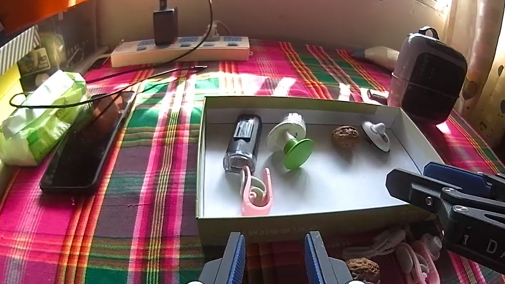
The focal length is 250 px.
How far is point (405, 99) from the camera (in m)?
0.314
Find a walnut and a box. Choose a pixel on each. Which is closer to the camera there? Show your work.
Walnut: pixel (345, 136), depth ≈ 24.6 cm
Box: pixel (336, 193), depth ≈ 22.0 cm
Comparison: 22.0 < 24.6
Answer: box
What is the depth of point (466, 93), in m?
0.426
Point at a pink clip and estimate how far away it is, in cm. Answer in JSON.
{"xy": [257, 200], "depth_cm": 19.1}
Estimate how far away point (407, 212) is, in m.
0.186
